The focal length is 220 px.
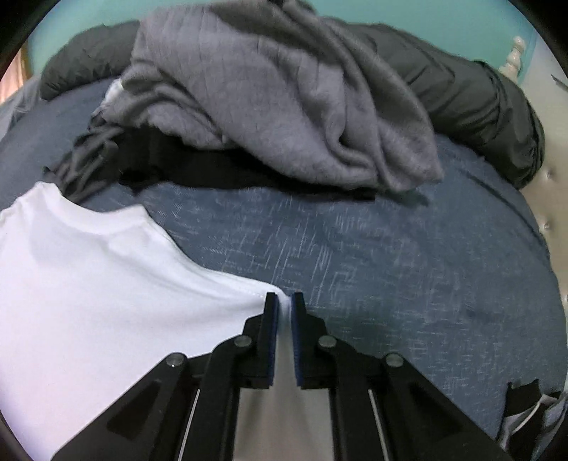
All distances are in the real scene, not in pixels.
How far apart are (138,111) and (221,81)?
89 millimetres

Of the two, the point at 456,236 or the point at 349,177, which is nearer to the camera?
the point at 349,177

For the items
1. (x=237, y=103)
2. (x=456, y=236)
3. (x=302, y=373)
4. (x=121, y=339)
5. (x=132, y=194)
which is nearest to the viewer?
(x=302, y=373)

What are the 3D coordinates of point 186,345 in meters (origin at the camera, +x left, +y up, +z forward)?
(0.049, -0.053, 0.095)

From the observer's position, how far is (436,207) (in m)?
0.193

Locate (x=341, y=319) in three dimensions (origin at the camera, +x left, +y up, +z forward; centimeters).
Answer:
(-3.5, -4.5, 12.1)

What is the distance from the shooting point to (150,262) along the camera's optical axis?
0.115m

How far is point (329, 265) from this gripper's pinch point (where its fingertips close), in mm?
38

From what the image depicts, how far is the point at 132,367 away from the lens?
84 millimetres

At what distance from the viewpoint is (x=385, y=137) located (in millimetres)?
125

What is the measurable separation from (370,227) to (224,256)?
0.363ft

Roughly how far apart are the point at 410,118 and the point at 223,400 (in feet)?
0.620

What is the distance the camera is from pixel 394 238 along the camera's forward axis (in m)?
0.159

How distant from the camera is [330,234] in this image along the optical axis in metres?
0.153

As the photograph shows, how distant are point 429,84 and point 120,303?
51.0 cm

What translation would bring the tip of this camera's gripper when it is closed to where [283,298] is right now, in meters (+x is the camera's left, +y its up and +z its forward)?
(0.001, 0.005, -0.009)

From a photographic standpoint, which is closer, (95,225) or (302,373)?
(302,373)

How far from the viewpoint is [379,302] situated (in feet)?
0.425

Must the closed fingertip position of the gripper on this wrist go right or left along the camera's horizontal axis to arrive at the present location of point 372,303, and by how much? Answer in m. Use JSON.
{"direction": "right", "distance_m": 0.056}

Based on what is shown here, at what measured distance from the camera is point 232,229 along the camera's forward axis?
0.143m

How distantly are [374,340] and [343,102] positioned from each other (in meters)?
0.154

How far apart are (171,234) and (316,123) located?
126mm

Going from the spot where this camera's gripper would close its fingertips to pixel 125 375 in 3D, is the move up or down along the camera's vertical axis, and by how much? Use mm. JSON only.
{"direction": "down", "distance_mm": 38}

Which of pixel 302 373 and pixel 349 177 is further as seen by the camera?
pixel 349 177

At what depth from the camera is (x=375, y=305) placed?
128mm

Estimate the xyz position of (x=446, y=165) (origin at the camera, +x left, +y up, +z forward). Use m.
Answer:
(-0.255, 0.121, 0.256)

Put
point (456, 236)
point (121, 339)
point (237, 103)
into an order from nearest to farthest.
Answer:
point (121, 339), point (237, 103), point (456, 236)
